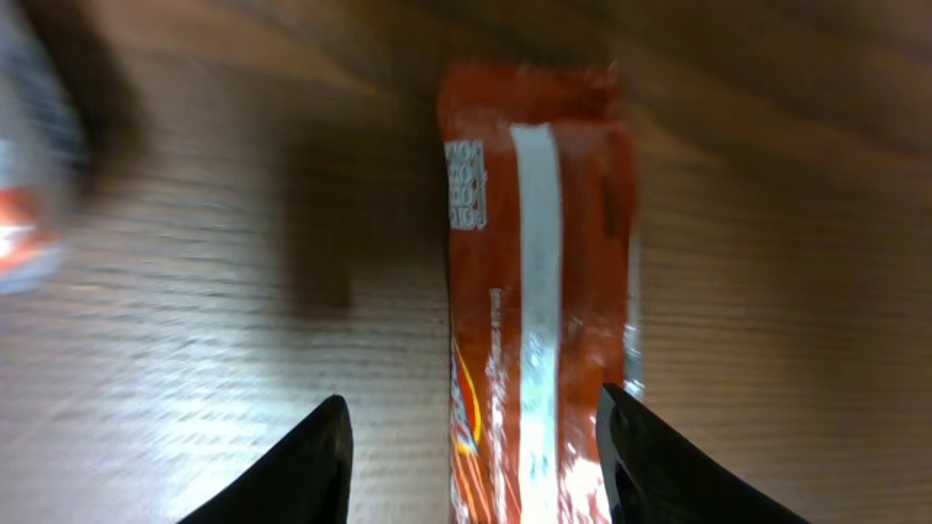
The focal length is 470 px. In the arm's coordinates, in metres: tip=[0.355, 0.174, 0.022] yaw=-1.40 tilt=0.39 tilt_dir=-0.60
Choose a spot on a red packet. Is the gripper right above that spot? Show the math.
Red packet: at (539, 219)
Where the gripper would land: (428, 375)
Gap right in the image ≈ 0.023 m
Gap up in the image ≈ 0.042 m
Image right, in the arm's axes = (cos(yaw), sin(yaw)) = (cos(-1.40), sin(-1.40)) = (0.170, -0.985)
Image up, in the arm's axes = (-sin(yaw), cos(yaw)) = (0.985, 0.170)
Move = gap right · image right + gap up · image up = 0.023 · (0.170, -0.985) + 0.042 · (0.985, 0.170) = (0.045, -0.016) m
New position = tip + move = (0.355, 0.174) + (0.045, -0.016) = (0.400, 0.158) m
Length of the move = √(0.045² + (-0.016)²) = 0.048 m
Lined up (within 0.02 m)? 0.048 ≥ 0.02, so no
